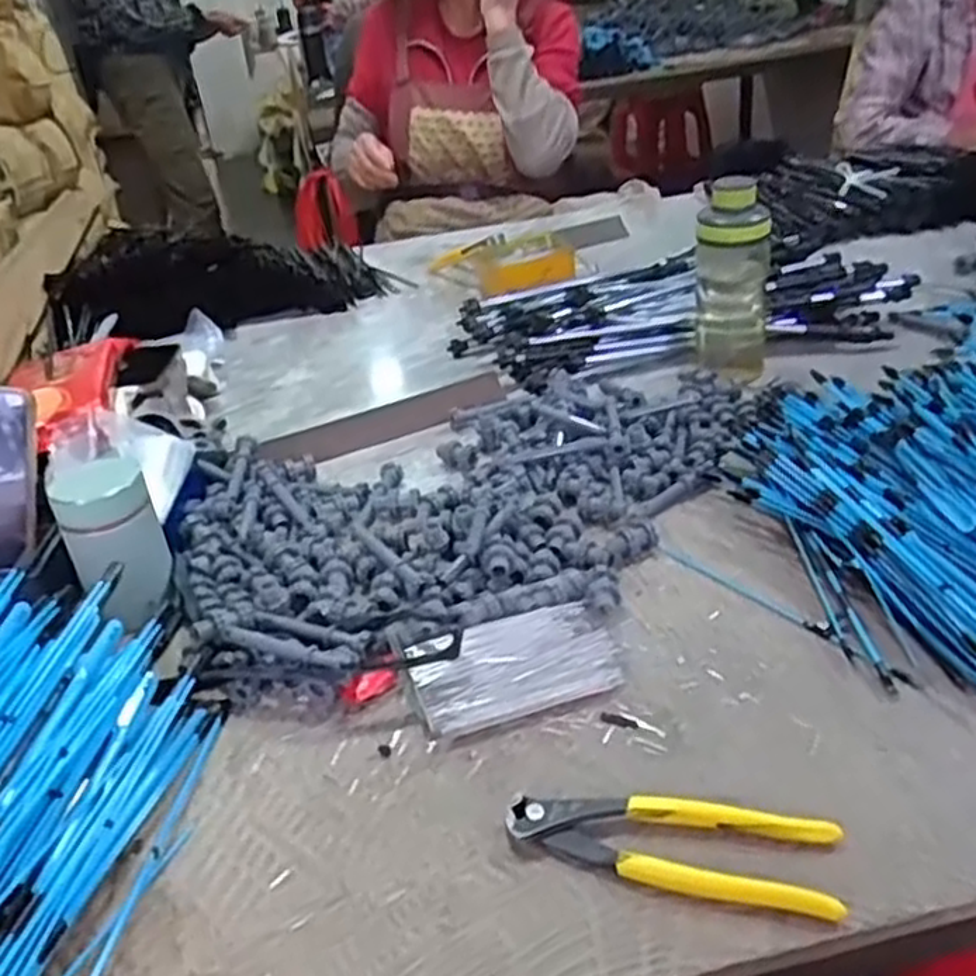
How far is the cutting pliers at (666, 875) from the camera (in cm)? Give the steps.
Edges: (511, 841), (843, 903)
Real size across the line of sight ≈ 17.5 cm
Size in the image = √((843 − 511)² + (903 − 841)²) = 338 px
Focal length ≈ 930 px
Distance = focal length × real size ÷ size in the image = 930 × 17.5 ÷ 338 = 48.2 cm
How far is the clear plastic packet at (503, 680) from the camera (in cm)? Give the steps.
Edges: (413, 702), (614, 636)
Real size across the line of sight ≈ 13.8 cm
Size in the image = √((614 − 413)² + (702 − 636)²) = 212 px
Distance = focal length × real size ÷ size in the image = 930 × 13.8 ÷ 212 = 60.5 cm
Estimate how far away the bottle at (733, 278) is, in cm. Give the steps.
Edges: (737, 176), (728, 376)
Real size across the line of sight ≈ 19.2 cm
Size in the image = √((737 − 728)² + (376 − 176)²) = 200 px
Distance = focal length × real size ÷ size in the image = 930 × 19.2 ÷ 200 = 89.3 cm
